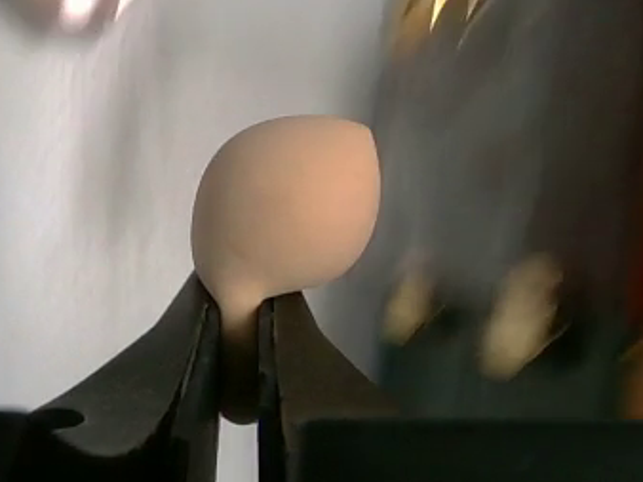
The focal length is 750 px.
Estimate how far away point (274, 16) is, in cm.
38.6
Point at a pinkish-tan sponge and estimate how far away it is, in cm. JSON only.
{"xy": [288, 200], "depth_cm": 12.6}
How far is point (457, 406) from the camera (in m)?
0.339
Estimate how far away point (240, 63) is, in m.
0.377
